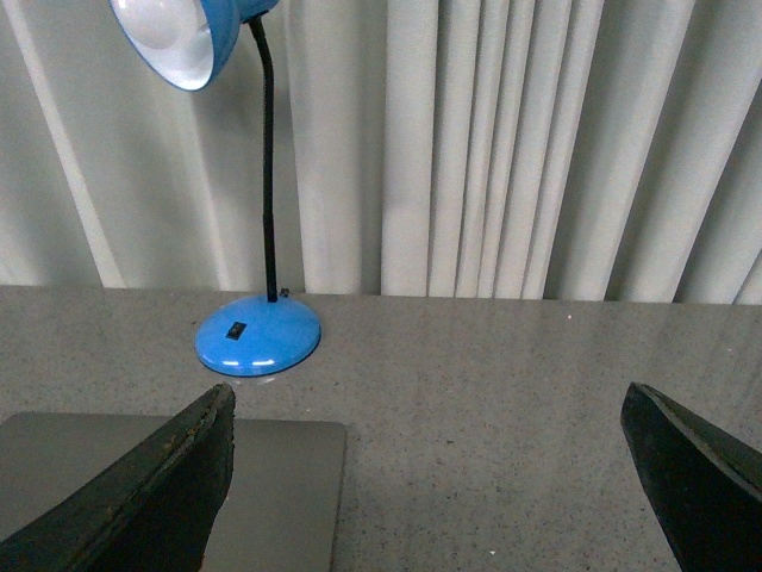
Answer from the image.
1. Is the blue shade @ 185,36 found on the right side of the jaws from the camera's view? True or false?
false
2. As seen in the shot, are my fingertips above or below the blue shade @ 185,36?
below
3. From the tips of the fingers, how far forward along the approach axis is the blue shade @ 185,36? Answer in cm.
roughly 33 cm
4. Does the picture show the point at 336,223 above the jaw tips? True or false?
true
